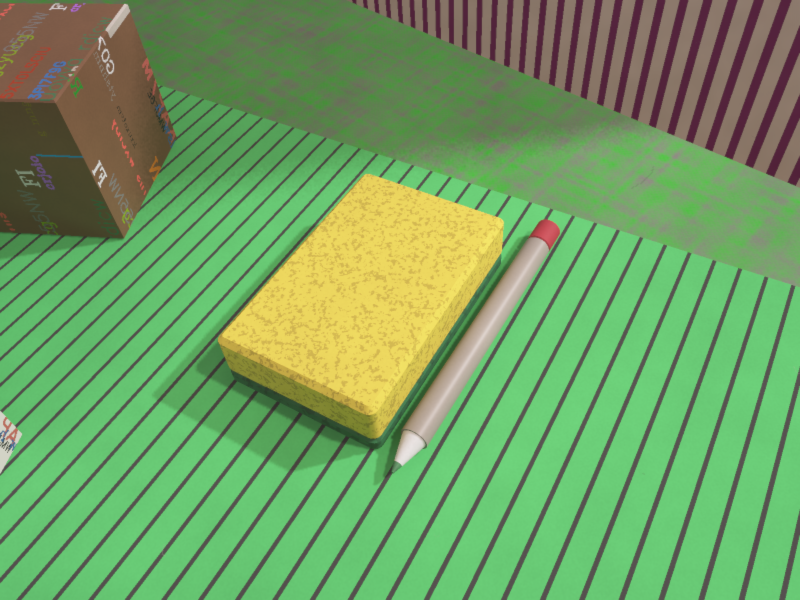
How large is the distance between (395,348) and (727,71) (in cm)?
49.1

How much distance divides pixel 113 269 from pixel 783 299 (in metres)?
0.264

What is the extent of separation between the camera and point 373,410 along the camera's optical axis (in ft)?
0.716

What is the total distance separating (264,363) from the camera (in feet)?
0.762

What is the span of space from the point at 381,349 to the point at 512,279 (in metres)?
0.064

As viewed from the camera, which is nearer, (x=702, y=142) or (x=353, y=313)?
(x=353, y=313)

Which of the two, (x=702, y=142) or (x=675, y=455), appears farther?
(x=702, y=142)

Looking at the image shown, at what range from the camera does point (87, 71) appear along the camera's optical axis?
0.896 feet

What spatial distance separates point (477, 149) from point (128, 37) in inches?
6.27

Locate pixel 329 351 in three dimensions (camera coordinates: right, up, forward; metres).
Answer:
(-0.023, -0.017, 0.232)

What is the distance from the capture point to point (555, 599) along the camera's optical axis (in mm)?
202

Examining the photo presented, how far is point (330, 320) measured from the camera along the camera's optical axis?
0.240m

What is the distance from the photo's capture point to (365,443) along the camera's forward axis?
0.234 meters

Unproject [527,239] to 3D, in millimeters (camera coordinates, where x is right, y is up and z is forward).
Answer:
(50, 24, 283)

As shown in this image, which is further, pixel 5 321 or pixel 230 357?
pixel 5 321

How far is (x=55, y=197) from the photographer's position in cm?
29.3

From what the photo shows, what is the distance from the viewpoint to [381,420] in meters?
0.225
